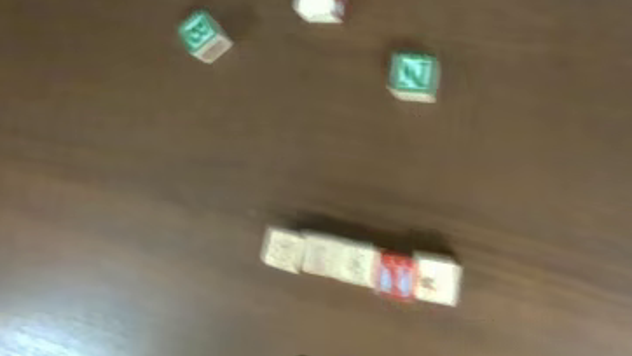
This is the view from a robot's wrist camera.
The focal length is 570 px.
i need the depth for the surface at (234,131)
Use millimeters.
520
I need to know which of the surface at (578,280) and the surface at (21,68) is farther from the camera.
surface at (21,68)
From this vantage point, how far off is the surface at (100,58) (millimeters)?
574
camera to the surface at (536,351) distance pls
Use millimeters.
426
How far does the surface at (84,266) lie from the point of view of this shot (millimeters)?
555
